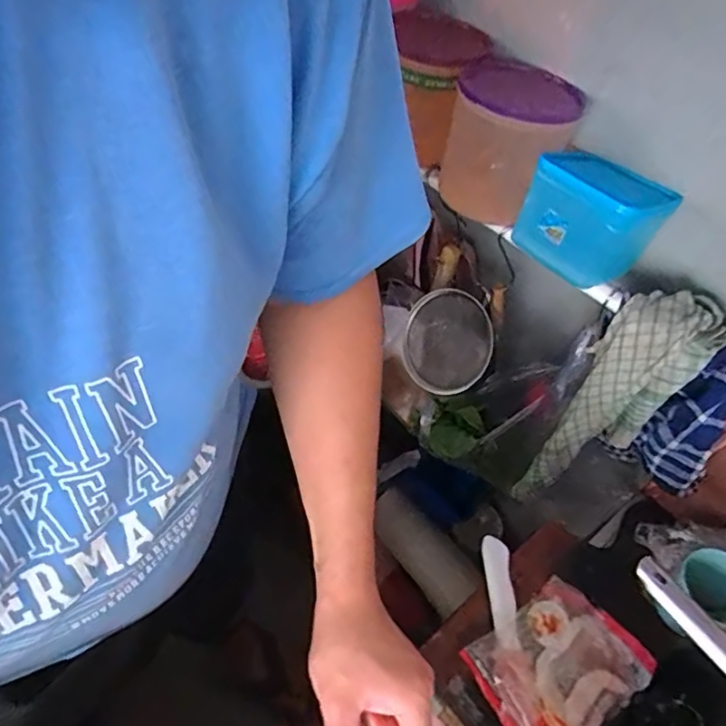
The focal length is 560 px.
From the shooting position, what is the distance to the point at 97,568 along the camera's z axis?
316 mm

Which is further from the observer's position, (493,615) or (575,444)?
(575,444)

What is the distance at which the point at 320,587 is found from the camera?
0.405 metres

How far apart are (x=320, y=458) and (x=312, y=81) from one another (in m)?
0.262

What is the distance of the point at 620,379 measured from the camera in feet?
1.958

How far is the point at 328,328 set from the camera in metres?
0.412

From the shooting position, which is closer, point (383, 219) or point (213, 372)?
point (213, 372)

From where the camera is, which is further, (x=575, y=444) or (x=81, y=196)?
(x=575, y=444)

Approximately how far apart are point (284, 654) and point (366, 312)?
0.997 metres

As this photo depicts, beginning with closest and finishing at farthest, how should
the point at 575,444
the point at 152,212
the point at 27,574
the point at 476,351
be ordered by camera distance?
1. the point at 152,212
2. the point at 27,574
3. the point at 575,444
4. the point at 476,351

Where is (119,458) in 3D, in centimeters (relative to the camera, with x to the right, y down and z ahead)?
(-12.2, 4.8, 27.9)

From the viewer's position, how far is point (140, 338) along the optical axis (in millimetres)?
247

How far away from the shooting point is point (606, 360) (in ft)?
2.009

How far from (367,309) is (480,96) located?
1.047 feet

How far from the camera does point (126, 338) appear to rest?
243 mm

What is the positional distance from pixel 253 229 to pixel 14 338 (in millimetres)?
112

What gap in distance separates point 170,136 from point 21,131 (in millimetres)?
49

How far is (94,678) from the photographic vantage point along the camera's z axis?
0.693 metres

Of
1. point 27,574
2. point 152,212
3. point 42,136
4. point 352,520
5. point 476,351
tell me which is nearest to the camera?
point 42,136

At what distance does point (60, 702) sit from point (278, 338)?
0.551 m

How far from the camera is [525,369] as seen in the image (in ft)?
2.478

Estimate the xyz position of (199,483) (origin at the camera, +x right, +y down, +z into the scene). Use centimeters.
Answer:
(-10.5, 7.8, 35.9)

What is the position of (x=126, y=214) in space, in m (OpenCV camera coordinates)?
(-0.091, -0.057, 0.215)
